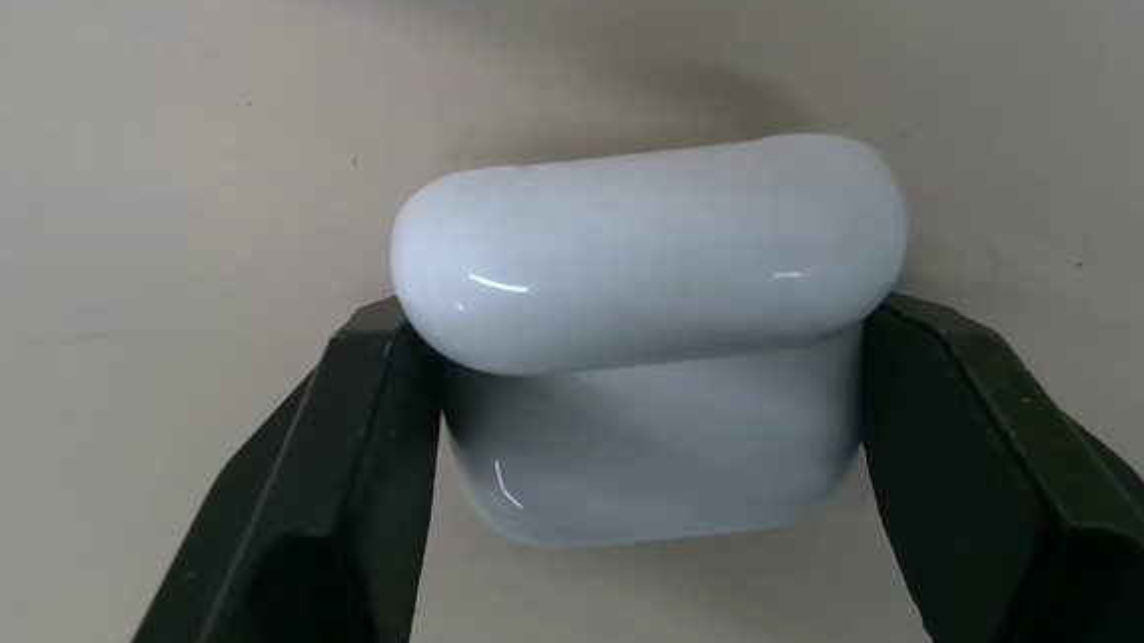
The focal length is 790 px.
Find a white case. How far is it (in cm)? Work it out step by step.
Position in the image: (651, 326)
Edge pixels: (444, 368), (863, 322)
Size in pixels = √((863 - 444)² + (368 - 322)²) = 422 px
True size ≈ 4.5 cm
Depth = focal length × true size / size in pixels = 790 × 4.5 / 422 = 8.4 cm
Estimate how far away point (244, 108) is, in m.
0.10
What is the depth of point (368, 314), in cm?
8.8
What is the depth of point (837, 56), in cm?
9.2
